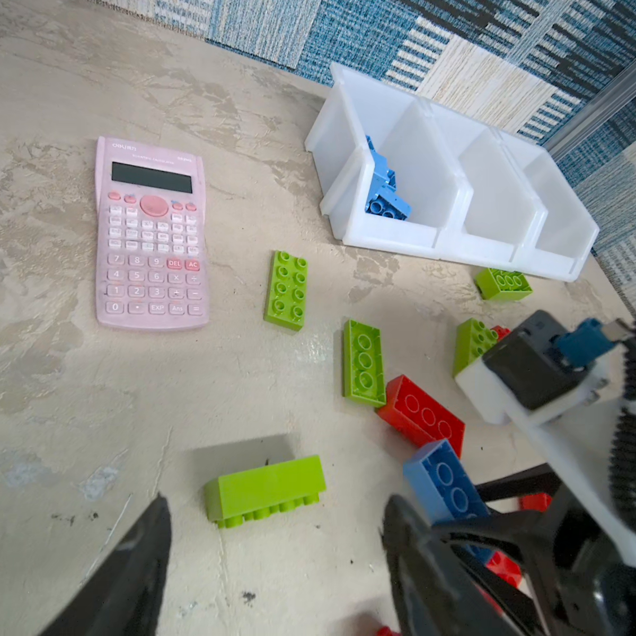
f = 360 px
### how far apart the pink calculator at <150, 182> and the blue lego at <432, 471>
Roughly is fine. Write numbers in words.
twenty-nine centimetres

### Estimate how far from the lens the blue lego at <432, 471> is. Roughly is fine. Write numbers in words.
twenty-four centimetres

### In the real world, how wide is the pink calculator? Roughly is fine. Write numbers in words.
seven centimetres

